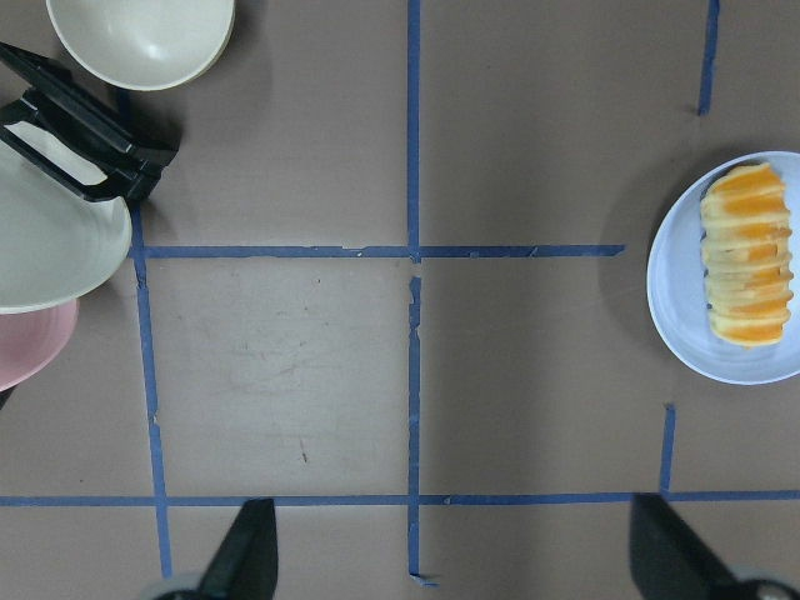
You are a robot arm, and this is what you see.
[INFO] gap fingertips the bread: 41.9 centimetres
